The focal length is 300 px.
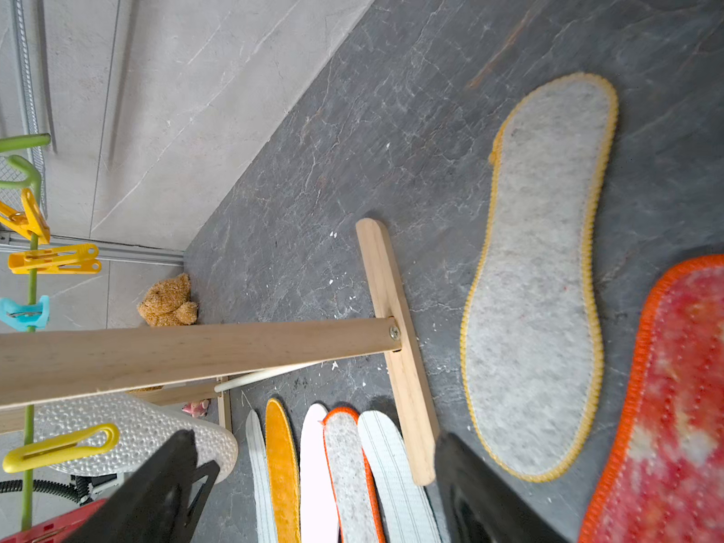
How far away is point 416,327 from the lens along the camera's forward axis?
0.278 meters

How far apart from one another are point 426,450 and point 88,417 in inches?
14.16

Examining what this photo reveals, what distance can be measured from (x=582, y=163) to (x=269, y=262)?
38.3cm

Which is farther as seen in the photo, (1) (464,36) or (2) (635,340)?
(1) (464,36)

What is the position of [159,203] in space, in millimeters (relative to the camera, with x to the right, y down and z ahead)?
(-448, -141, 614)

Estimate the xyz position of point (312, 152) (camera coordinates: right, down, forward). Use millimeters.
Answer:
(-68, -148, 402)

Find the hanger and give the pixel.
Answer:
[33, 283]

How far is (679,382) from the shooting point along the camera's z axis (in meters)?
0.170

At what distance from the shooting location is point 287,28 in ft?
1.206

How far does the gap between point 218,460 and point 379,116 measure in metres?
0.449

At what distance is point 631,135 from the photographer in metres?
0.194

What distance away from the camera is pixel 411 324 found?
0.277m

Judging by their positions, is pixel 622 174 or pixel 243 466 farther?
pixel 243 466

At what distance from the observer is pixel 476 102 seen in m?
0.255

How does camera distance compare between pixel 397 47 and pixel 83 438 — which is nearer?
pixel 83 438

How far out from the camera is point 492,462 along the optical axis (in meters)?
0.230

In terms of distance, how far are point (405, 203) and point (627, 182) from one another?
14.9 cm

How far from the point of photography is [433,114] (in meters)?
0.280
